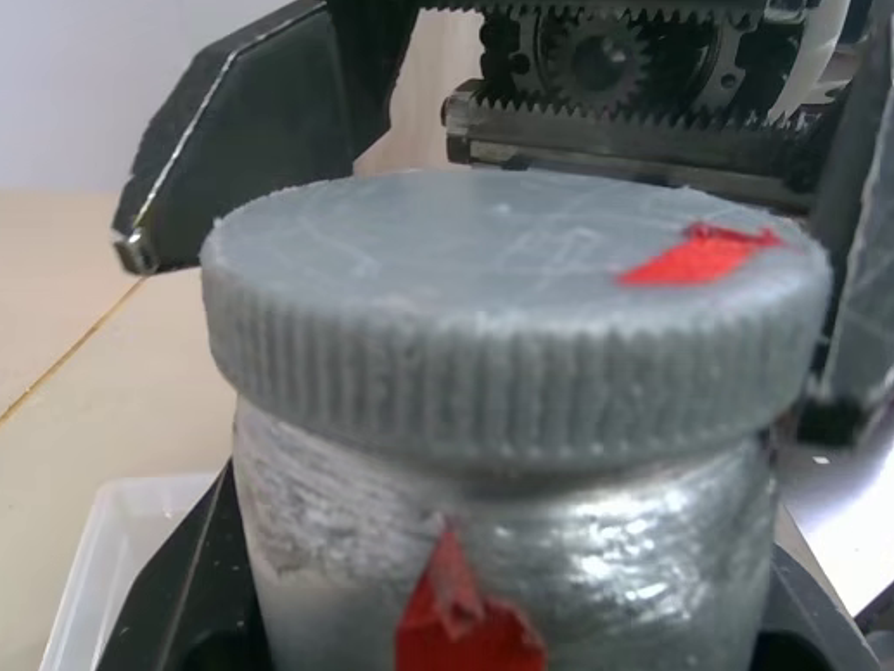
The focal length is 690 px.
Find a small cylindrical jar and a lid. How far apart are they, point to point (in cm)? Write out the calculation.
Small cylindrical jar: pixel (438, 346), depth ≈ 5.2 cm
Lid: pixel (495, 377), depth ≈ 5.2 cm
Difference across the image ≈ 0.5 cm
Depth difference = 5.2 - 5.2 = 0.0 cm
Distance = √(difference across the image² + depth difference²) = √(0.5² + 0.0²) = 0.5 cm
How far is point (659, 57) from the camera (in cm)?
10.2
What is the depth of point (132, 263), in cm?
7.0
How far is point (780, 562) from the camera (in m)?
0.069
